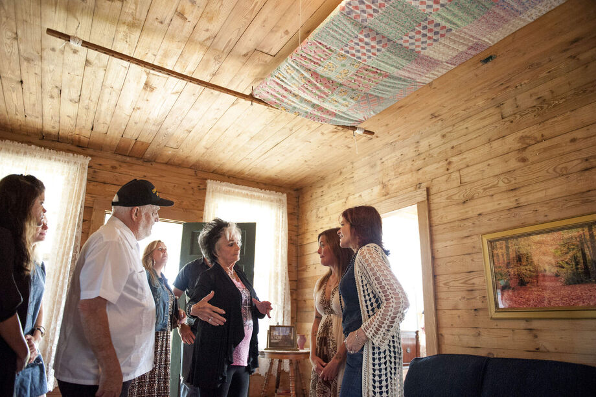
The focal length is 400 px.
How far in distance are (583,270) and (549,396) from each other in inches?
32.5

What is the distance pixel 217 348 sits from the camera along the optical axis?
204cm

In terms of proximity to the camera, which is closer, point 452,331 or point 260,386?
point 452,331

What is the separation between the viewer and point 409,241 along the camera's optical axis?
6.52 metres

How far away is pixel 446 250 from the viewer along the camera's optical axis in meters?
3.47

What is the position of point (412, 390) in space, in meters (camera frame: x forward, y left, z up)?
(2.85, -0.82, -1.36)

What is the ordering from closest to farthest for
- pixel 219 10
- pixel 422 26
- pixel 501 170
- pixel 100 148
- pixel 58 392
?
1. pixel 422 26
2. pixel 219 10
3. pixel 501 170
4. pixel 58 392
5. pixel 100 148

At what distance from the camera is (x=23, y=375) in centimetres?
176

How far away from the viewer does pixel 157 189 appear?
4793 millimetres

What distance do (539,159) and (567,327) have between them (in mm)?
1164

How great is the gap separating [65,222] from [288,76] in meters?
3.06

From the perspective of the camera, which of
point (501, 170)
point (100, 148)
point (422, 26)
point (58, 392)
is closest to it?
point (422, 26)

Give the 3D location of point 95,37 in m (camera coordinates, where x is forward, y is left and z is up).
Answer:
(2.72, 1.38, 1.09)

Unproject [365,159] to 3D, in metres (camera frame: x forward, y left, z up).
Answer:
(4.69, -0.78, 0.45)

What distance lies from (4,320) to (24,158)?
3484 millimetres

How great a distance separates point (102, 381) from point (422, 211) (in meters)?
3.07

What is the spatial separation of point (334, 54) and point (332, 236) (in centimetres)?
111

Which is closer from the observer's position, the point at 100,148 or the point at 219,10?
the point at 219,10

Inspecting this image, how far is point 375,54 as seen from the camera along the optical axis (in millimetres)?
2219

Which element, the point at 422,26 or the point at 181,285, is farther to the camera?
the point at 181,285

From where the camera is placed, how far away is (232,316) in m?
2.13

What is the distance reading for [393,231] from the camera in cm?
652

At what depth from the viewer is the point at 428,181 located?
3.77 m
